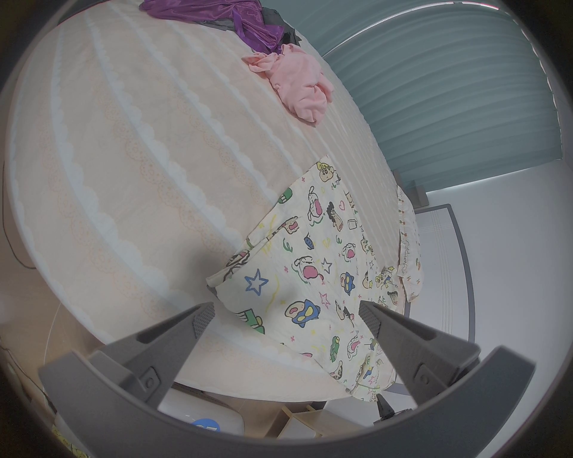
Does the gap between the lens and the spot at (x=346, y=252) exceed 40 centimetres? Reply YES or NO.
NO

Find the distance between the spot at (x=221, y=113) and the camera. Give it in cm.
16.4 centimetres

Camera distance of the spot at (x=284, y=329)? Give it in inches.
6.3 inches

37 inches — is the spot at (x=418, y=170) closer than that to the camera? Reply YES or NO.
NO

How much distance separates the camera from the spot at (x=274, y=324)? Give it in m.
0.152 metres

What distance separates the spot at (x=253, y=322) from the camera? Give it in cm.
13.7 centimetres

